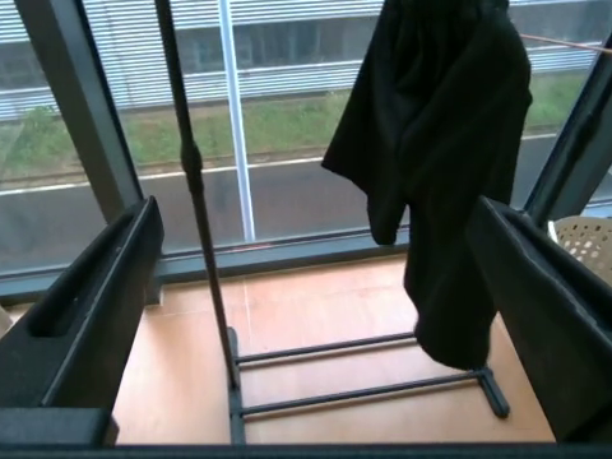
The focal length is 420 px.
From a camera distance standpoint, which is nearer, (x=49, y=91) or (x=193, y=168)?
(x=193, y=168)

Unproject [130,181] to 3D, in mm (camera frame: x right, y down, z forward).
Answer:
(-554, -152, 1288)

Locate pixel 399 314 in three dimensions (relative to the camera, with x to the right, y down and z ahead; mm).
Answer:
(325, 294, 1455)

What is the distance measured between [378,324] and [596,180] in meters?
0.929

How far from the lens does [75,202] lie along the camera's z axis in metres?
1.279

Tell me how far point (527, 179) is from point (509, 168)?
123.0 cm

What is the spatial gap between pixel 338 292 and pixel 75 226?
36.61 inches

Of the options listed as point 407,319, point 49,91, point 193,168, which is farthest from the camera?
point 407,319

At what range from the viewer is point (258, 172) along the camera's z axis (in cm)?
137.9

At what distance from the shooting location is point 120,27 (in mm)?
1030

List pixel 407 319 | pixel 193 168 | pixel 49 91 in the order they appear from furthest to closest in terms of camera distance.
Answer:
pixel 407 319
pixel 49 91
pixel 193 168

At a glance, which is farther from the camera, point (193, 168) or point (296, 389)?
point (296, 389)

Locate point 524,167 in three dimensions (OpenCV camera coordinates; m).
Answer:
(0.809, -0.230, 1.561)

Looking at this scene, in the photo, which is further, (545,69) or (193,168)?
(545,69)

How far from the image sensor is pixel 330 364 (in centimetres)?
130.0

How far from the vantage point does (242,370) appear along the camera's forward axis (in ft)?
4.172

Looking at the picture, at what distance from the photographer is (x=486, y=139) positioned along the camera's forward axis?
0.527 metres

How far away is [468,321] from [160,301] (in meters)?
1.130

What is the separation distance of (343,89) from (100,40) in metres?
0.672

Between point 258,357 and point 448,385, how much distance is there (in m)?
0.584

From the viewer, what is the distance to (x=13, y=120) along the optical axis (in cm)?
105.9

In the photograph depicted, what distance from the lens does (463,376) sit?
129.2cm

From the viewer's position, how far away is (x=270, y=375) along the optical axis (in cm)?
126.1
